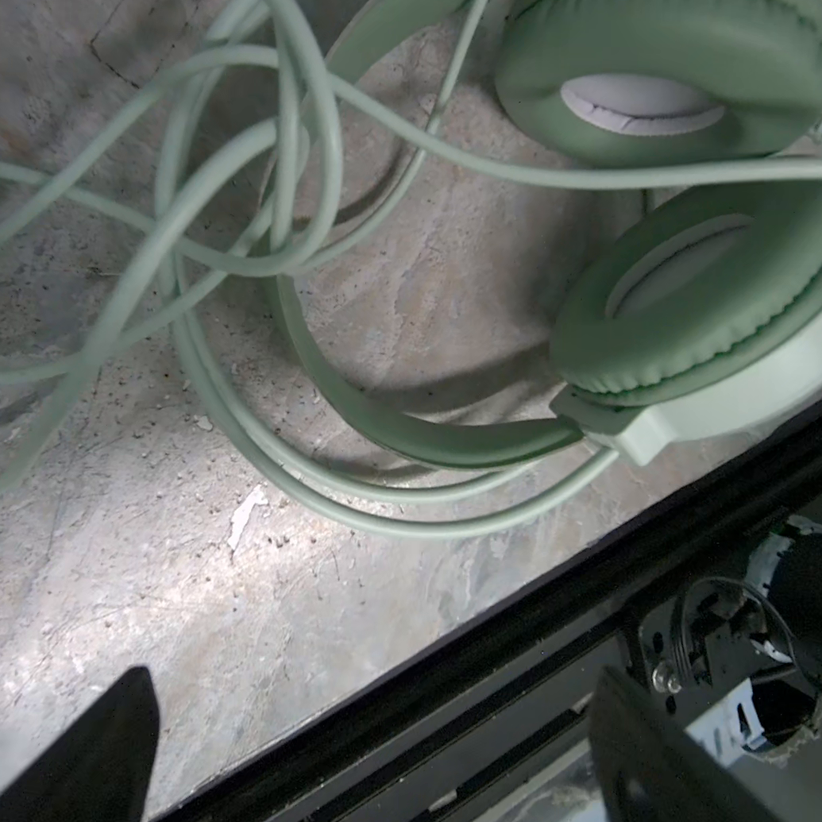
- what sideways move puts the gripper in line with the pale mint green headset at pixel (665, 8)?
a) left 0.079 m
b) right 0.079 m
- b
- How far does the hand have to reach forward to get level with the pale mint green headset at pixel (665, 8)?
a) 0.103 m
b) 0.145 m
c) 0.073 m
d) 0.052 m
- a
- tell me up or down in the wrist image to point at the pale mint green headset at pixel (665, 8)
a) down
b) up
- b
